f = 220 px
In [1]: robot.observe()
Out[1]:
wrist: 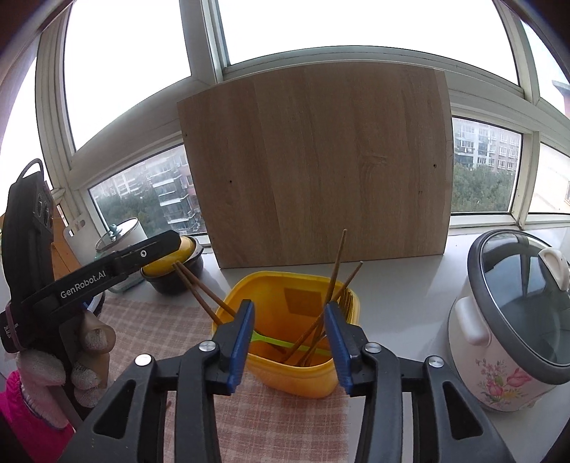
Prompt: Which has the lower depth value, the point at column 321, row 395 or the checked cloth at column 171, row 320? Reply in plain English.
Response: The point at column 321, row 395 is nearer.

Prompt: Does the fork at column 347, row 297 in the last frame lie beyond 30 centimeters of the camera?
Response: no

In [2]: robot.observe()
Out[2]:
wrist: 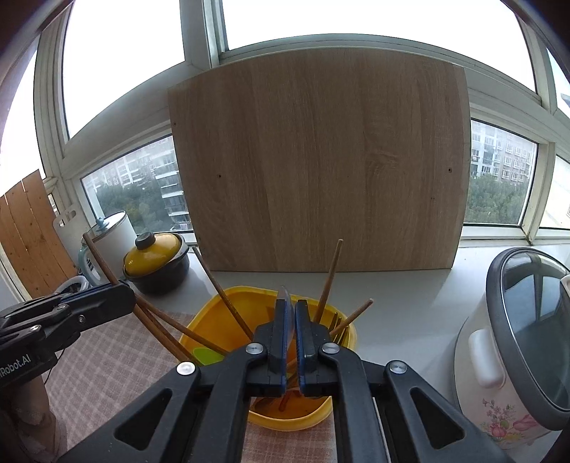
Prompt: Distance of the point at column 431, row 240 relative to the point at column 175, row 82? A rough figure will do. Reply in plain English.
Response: Approximately 60 centimeters.

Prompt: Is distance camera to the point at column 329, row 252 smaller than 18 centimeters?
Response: no

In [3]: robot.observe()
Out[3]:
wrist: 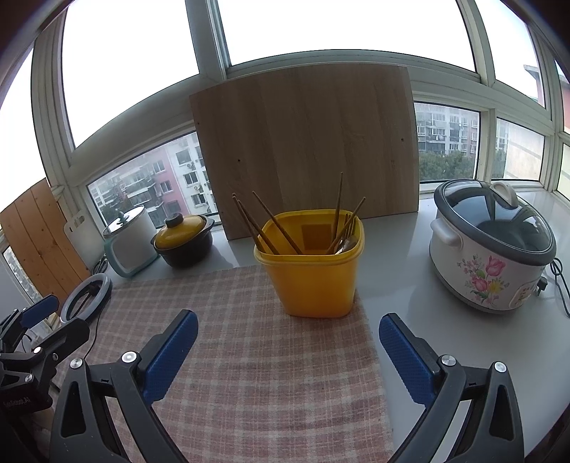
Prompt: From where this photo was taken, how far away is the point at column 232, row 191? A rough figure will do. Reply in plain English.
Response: Approximately 53 centimeters.

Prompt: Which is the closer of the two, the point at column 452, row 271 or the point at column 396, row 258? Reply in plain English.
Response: The closer one is the point at column 452, row 271.

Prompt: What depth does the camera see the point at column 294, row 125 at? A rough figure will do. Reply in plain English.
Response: That's 45 centimeters.

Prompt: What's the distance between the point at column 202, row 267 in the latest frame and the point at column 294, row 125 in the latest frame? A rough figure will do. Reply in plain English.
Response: I get 41 centimeters.

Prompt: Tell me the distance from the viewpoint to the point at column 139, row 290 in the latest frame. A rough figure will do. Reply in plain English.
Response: I'd estimate 48 centimeters.

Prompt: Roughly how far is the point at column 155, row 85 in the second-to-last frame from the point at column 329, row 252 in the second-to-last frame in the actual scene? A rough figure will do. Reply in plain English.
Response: Just about 52 centimeters.

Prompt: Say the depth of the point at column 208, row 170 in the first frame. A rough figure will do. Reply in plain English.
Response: Its depth is about 41 centimeters.

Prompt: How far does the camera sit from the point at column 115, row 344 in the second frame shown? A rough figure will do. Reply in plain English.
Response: I'd estimate 31 centimeters.

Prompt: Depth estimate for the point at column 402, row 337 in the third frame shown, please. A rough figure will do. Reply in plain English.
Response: Maybe 8 centimeters.

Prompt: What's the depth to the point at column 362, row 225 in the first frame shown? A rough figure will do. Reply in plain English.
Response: It's about 42 centimeters away.

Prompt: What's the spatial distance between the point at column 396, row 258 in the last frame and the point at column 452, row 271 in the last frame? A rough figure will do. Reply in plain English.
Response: Around 15 centimeters.

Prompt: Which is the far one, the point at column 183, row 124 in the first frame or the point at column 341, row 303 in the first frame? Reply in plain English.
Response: The point at column 183, row 124 in the first frame, it's more distant.

